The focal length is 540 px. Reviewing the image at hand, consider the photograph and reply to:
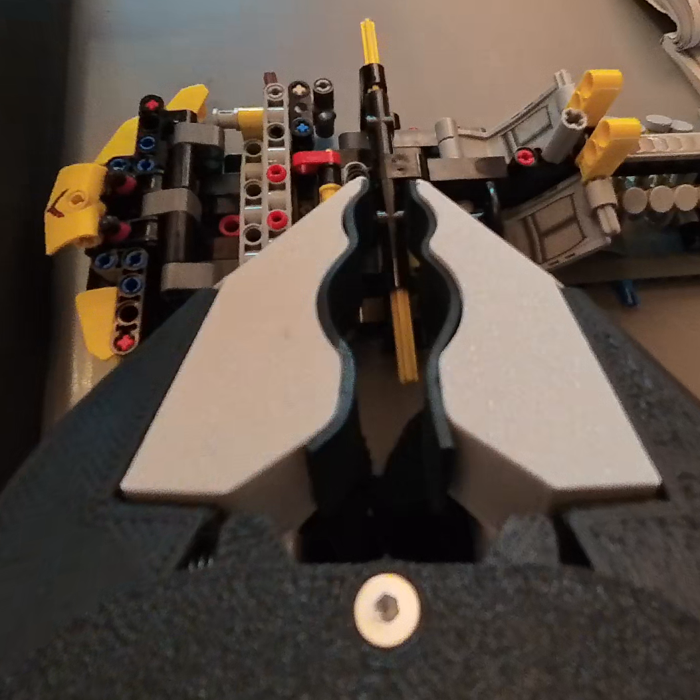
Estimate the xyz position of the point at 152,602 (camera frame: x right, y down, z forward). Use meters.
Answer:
(-0.018, 0.022, 0.058)

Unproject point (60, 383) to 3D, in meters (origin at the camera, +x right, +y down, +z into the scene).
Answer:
(-0.084, 0.006, 0.171)

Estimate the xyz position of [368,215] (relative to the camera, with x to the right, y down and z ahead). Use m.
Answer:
(0.005, -0.034, 0.125)

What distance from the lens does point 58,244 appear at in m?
0.15

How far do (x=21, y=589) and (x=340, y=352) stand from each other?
0.05m

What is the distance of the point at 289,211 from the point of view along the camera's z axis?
154 millimetres

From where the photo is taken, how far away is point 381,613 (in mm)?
59

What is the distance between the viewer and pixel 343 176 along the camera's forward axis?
0.516ft

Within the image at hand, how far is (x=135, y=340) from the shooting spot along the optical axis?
151 millimetres

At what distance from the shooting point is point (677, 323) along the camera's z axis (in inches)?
6.81

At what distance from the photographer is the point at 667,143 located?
0.14m

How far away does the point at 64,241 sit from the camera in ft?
0.50

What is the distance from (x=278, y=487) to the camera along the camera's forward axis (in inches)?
2.85
